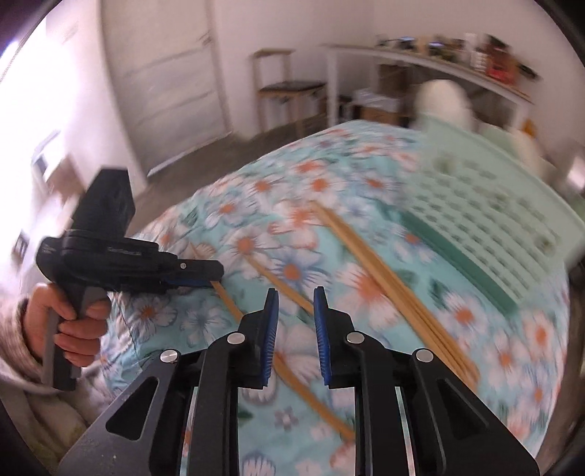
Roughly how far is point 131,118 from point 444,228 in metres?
1.776

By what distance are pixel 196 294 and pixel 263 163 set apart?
245 mm

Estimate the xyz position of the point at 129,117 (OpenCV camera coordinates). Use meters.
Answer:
(-1.171, -0.852, 1.037)

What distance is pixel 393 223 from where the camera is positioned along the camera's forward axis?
0.256 m

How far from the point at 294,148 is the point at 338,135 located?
105mm

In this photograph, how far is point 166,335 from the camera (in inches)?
7.08

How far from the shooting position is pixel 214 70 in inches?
49.32

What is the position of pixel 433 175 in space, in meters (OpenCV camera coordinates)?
(0.118, -0.057, 0.167)

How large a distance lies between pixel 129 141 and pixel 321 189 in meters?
1.631

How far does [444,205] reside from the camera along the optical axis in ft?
0.570

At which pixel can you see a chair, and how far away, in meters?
(289, 88), 1.260 meters

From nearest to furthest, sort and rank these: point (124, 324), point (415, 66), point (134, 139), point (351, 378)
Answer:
point (351, 378) → point (124, 324) → point (134, 139) → point (415, 66)

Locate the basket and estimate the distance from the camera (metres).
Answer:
(486, 220), 0.136 metres

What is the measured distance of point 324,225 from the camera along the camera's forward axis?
0.834ft

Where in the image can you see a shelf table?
(421, 62)

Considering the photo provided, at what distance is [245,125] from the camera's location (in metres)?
1.557

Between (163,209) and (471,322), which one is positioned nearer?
(471,322)

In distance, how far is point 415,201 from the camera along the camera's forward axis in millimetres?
207

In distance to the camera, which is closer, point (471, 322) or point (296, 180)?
point (471, 322)

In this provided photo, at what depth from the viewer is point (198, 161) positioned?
1.466m
